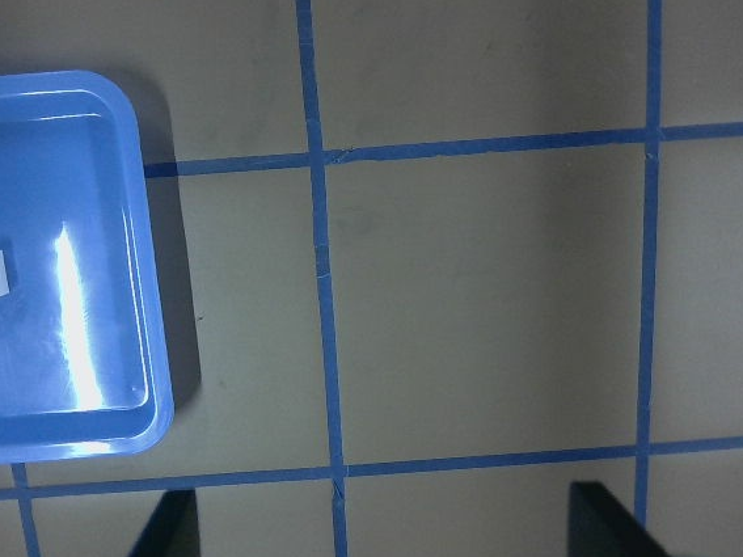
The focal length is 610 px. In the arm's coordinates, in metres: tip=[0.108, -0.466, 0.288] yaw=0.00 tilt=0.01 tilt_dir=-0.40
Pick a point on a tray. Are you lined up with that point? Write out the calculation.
Tray: at (152, 296)
Spot straight below the gripper: (346, 311)
Offset right in the picture ≈ -0.134 m
Offset up in the picture ≈ 0.019 m
Picture right, in the arm's axes = (cos(yaw), sin(yaw)) = (cos(0.00), sin(0.00)) = (1.000, 0.000)
Picture up, in the arm's axes = (-sin(yaw), cos(yaw)) = (0.000, 1.000)
Move = offset right × picture right + offset up × picture up = -0.134 × (1.000, 0.000) + 0.019 × (0.000, 1.000) = (-0.134, 0.019) m
New position = tip + move = (0.108, -0.466) + (-0.134, 0.019) = (-0.026, -0.447) m
Length of the move = √((-0.134)² + 0.019²) = 0.135 m
Lined up (within 0.02 m)? 0.135 ≥ 0.02, so no
